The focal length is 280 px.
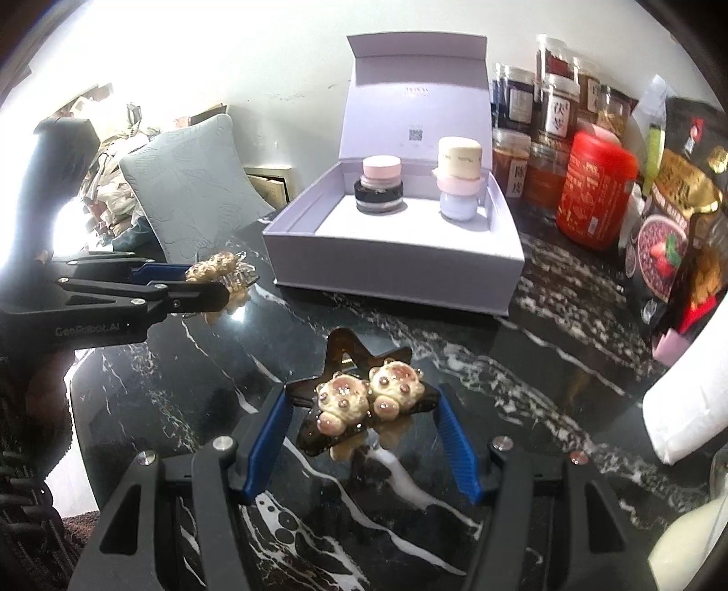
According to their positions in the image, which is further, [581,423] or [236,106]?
[236,106]

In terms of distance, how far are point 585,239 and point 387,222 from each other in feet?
0.898

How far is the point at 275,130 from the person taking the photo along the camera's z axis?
0.779 metres

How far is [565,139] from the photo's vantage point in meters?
0.262

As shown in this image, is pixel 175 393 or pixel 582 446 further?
pixel 175 393

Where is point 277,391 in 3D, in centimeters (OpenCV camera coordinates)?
(-3.4, 3.1, 10.5)

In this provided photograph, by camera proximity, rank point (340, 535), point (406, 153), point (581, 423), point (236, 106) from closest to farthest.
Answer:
point (340, 535) → point (581, 423) → point (406, 153) → point (236, 106)

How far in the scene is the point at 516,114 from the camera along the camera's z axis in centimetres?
29.1

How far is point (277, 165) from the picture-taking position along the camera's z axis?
89.1cm

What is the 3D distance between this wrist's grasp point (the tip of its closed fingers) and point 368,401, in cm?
3.3

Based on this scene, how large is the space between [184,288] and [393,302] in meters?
0.166

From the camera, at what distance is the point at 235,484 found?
61 mm

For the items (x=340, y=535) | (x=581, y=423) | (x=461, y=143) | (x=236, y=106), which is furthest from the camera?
(x=236, y=106)

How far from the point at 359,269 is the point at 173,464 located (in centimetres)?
19.5

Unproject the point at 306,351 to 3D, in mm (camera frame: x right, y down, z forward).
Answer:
(-43, 29, 212)

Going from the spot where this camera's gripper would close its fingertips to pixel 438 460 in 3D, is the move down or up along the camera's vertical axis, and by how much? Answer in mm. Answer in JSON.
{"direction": "down", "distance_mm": 51}

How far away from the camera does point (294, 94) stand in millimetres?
633

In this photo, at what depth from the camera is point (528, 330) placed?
0.207 m

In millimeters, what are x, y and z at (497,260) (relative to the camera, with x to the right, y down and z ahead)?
(100, -40, 185)

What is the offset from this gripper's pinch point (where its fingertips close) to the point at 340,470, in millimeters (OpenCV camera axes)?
(-14, 57, 19)

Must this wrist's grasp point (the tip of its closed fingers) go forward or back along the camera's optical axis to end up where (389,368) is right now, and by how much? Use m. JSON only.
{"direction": "back", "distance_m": 0.029}

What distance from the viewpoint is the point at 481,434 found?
7.9 centimetres

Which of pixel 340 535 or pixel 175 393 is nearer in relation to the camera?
pixel 340 535

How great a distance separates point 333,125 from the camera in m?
0.645

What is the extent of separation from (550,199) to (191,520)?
537 mm

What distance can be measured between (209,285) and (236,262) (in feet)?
0.074

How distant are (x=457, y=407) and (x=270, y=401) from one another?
70 millimetres
